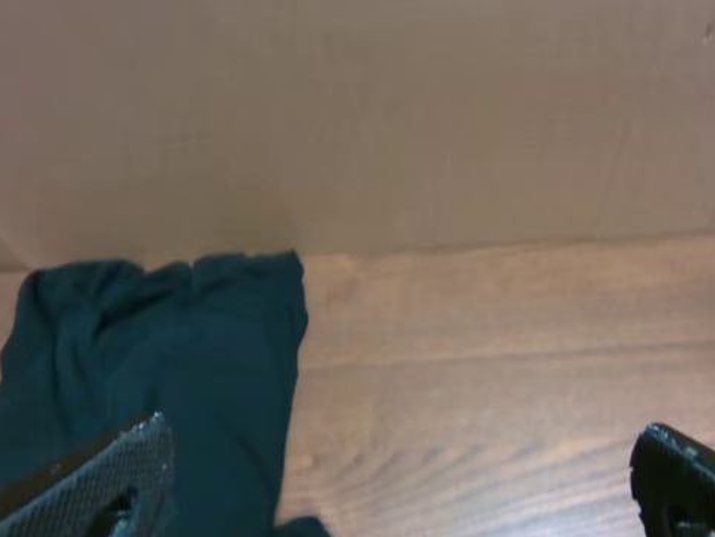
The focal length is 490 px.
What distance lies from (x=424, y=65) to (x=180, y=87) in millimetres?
214

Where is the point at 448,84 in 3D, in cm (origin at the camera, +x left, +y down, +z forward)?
(-8.3, -16.5, 43.1)

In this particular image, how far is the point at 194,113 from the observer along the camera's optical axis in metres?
0.457

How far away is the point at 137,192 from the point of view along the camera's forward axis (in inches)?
20.52

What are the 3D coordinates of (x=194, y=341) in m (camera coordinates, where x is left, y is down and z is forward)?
(0.151, 0.068, 0.473)

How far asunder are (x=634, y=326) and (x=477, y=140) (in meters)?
0.242

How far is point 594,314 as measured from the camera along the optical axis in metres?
0.476

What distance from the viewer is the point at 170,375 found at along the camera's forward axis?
1.440 feet

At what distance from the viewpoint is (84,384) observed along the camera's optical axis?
444 mm

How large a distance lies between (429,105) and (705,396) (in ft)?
1.169

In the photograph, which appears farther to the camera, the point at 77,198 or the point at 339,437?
the point at 77,198

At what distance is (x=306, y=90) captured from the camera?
0.438 meters

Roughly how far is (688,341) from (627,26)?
0.294 m

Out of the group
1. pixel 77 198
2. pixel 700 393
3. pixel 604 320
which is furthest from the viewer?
pixel 77 198

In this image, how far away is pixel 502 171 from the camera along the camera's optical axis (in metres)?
0.493

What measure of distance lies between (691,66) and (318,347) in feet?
1.428

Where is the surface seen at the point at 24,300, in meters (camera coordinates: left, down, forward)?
(0.339, 0.033, 0.532)

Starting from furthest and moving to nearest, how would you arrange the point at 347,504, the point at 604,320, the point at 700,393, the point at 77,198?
1. the point at 77,198
2. the point at 604,320
3. the point at 700,393
4. the point at 347,504

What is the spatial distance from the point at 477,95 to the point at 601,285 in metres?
0.245

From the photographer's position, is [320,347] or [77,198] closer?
[320,347]

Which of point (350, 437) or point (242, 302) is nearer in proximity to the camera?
point (350, 437)

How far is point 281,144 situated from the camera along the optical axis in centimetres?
47.7

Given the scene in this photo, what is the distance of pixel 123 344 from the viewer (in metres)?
0.480
